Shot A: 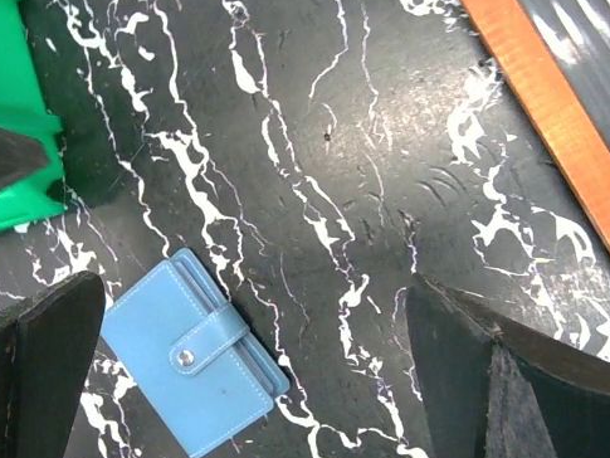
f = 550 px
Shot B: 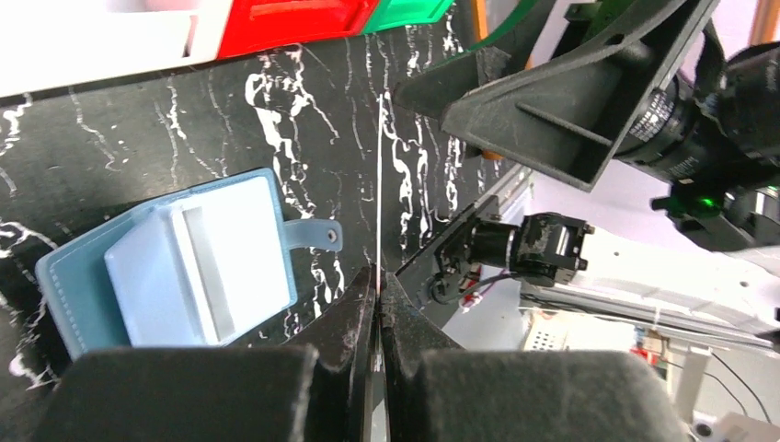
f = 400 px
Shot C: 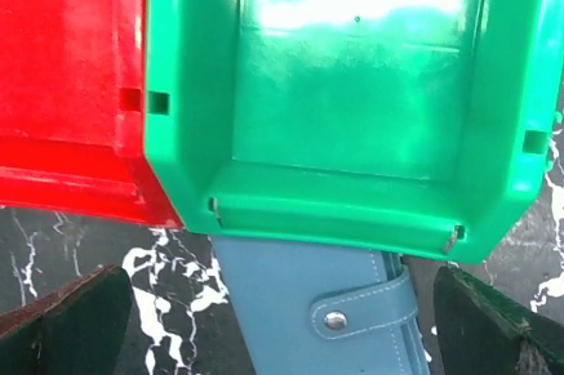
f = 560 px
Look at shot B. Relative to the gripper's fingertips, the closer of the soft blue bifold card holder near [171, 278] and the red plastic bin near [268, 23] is the soft blue bifold card holder.
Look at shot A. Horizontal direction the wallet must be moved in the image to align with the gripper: right.
